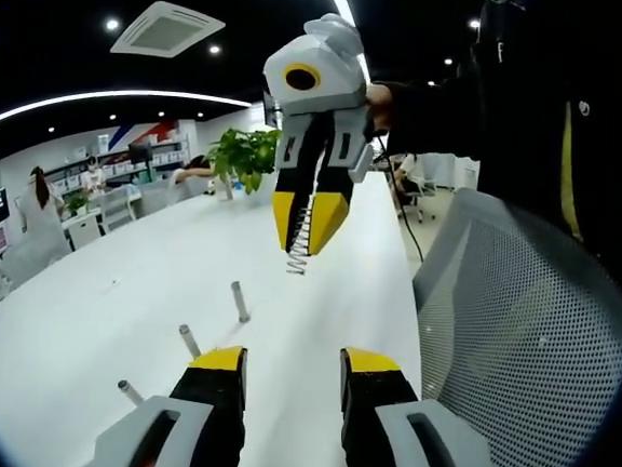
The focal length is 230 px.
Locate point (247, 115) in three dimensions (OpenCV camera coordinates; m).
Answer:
(-1.746, -3.378, 5.703)

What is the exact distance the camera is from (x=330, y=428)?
139 mm

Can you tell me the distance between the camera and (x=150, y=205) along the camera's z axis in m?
2.096

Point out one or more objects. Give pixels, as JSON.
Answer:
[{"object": "mesh chair", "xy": [509, 333]}]

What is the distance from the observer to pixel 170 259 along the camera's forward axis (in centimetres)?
46.9

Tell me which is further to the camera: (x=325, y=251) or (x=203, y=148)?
(x=203, y=148)

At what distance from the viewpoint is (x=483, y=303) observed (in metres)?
0.178

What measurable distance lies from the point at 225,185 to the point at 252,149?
0.928 feet

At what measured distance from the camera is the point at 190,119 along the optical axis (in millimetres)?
5515

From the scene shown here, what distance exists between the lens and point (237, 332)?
25.7cm

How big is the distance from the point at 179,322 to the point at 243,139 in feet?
2.392

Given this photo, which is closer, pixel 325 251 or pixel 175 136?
pixel 325 251

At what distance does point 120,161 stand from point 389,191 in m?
5.378

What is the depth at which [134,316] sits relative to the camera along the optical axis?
271 mm

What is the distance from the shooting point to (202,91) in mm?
3933

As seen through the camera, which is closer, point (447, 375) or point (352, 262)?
point (447, 375)

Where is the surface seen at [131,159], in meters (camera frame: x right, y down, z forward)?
(-3.108, -1.346, 2.930)

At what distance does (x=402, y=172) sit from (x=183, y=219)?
9.893 ft
